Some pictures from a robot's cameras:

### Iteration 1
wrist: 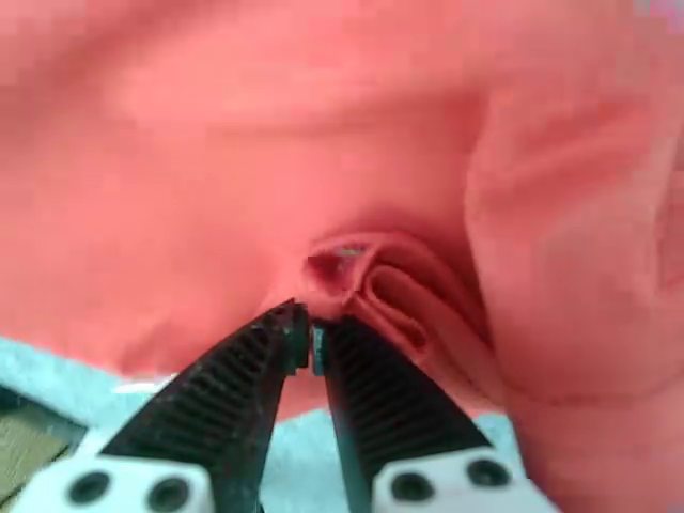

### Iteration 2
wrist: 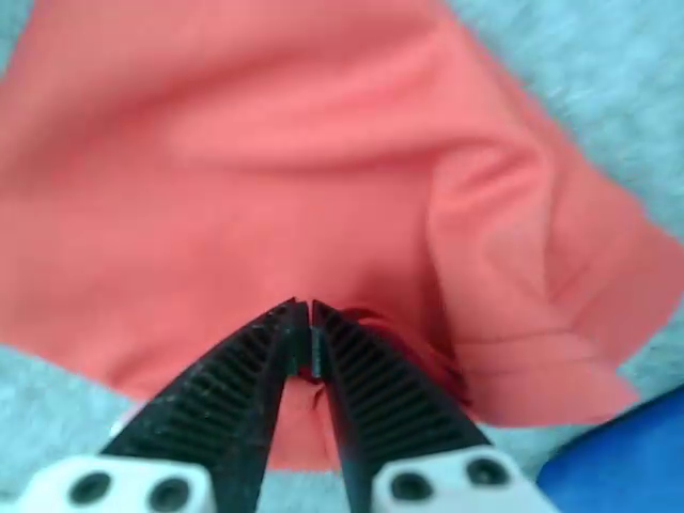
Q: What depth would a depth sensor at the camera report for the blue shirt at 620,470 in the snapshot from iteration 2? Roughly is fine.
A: 7 in

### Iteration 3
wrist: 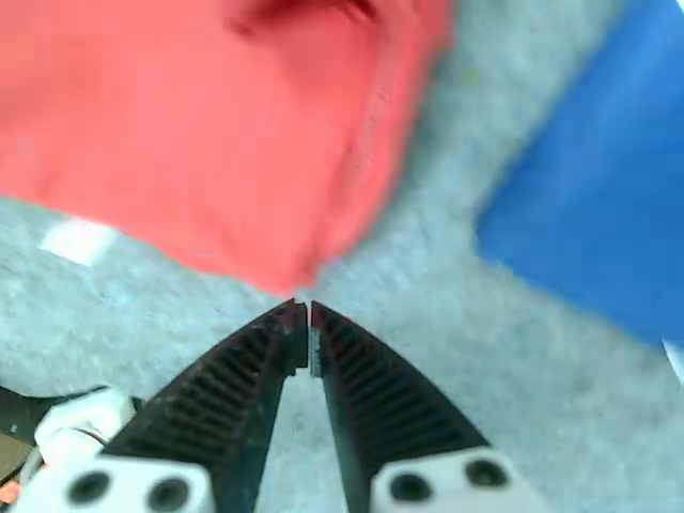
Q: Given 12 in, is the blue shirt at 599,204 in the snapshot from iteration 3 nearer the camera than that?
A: Yes

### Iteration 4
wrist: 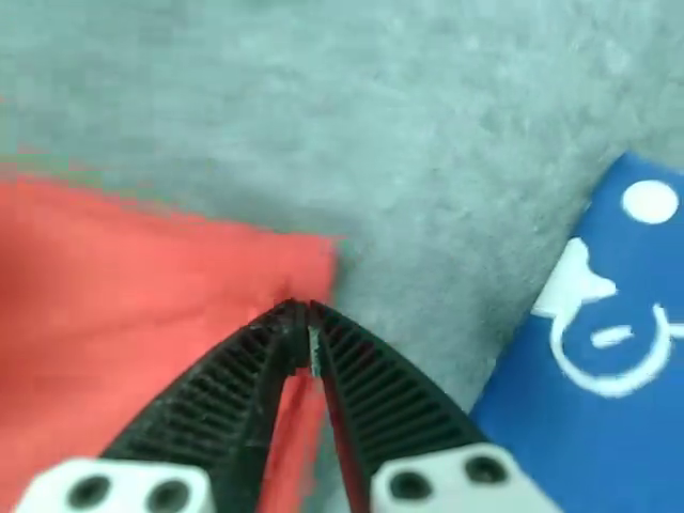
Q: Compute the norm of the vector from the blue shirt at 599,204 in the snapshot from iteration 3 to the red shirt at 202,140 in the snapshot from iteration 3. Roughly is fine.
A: 5 in
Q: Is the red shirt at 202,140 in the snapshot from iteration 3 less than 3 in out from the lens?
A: No
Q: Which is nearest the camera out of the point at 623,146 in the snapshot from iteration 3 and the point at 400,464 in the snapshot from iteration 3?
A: The point at 400,464 in the snapshot from iteration 3
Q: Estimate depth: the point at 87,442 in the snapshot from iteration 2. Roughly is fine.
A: 8 in
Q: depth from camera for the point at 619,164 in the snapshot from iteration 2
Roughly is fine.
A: 5 in
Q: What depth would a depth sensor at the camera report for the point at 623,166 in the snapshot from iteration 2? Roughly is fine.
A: 5 in
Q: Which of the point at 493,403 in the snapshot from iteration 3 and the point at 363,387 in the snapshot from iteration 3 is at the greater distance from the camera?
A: The point at 493,403 in the snapshot from iteration 3
